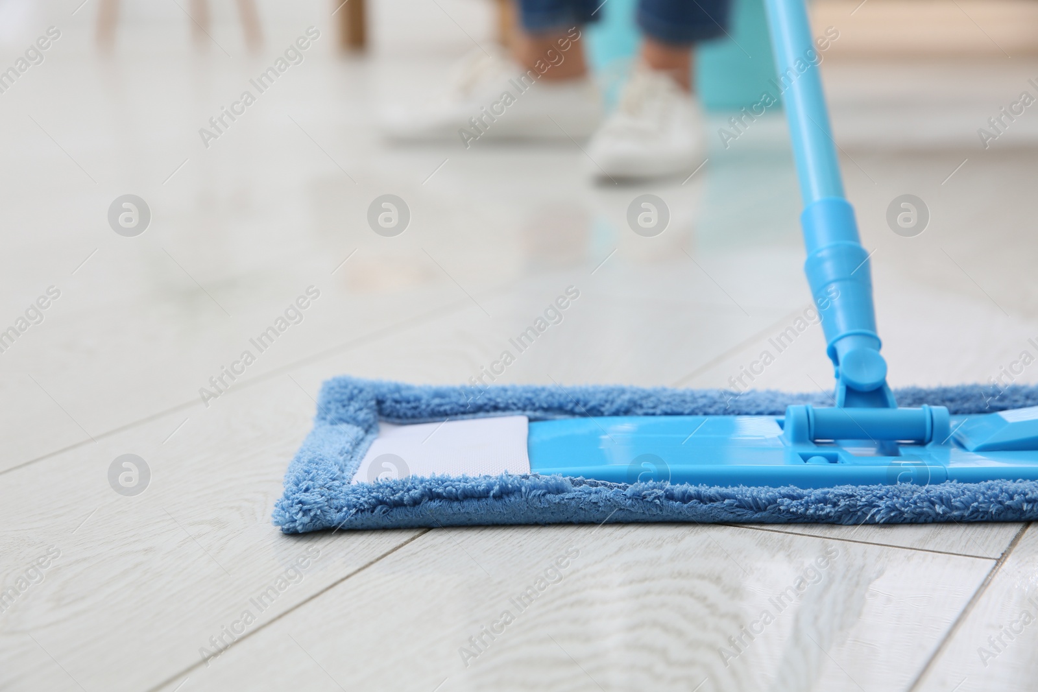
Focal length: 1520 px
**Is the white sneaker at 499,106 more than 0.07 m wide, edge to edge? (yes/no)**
yes

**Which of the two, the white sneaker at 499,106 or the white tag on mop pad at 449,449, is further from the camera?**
the white sneaker

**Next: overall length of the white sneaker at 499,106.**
0.26 m

